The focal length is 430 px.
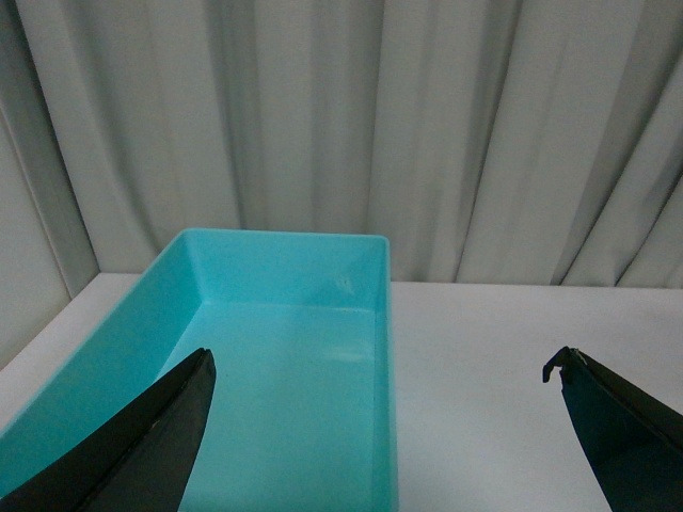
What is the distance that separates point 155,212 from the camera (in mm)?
535

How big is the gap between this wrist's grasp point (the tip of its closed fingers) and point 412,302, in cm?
46.0

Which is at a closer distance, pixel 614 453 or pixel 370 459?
pixel 614 453

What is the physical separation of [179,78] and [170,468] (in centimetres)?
44.8

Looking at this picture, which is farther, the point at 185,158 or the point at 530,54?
the point at 185,158

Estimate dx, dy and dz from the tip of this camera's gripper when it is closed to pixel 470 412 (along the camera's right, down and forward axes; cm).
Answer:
(11.4, 12.1, 30.1)

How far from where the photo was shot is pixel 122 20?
42.3cm

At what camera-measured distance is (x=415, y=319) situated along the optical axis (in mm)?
522

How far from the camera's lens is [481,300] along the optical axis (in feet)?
1.841

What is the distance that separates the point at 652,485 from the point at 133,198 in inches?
21.83

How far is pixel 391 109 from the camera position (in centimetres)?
44.8

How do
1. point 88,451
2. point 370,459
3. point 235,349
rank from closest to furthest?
1. point 88,451
2. point 370,459
3. point 235,349

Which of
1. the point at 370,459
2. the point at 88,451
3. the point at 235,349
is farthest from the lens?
the point at 235,349

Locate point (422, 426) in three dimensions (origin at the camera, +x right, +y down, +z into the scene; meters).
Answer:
(0.074, 0.150, 0.388)

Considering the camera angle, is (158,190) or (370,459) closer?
(370,459)

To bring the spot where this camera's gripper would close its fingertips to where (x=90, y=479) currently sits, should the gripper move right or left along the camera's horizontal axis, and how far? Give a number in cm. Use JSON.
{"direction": "left", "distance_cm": 4.6}

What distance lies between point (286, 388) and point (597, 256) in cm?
43.4

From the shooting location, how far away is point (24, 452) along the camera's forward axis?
0.871 feet

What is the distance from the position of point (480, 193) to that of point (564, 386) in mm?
430

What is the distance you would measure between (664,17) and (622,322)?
1.097 ft

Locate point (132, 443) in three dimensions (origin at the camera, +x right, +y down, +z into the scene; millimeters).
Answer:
(-34, 29, 69)

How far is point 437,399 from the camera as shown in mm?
416

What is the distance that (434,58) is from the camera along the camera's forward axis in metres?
0.422

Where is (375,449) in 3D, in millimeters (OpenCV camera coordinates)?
(29, 159, 360)

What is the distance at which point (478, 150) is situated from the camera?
482mm

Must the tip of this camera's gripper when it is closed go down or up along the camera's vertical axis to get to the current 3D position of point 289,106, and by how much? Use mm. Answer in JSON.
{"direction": "up", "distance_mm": 188}

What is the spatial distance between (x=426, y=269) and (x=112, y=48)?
0.444 m
